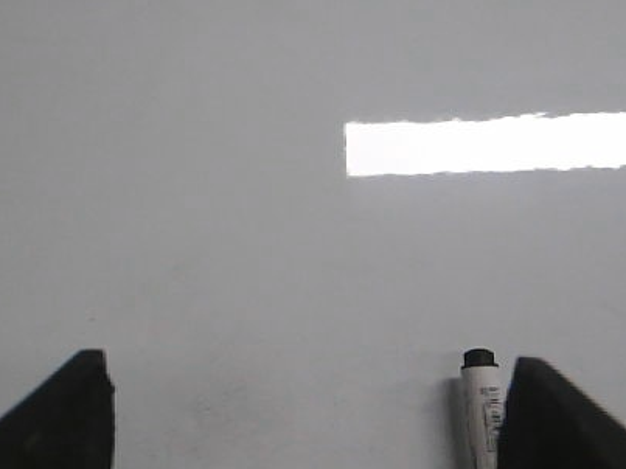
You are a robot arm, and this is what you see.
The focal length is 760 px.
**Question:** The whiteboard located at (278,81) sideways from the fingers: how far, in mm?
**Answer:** 12 mm left

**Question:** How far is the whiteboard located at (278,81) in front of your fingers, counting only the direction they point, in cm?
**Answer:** 29.3 cm

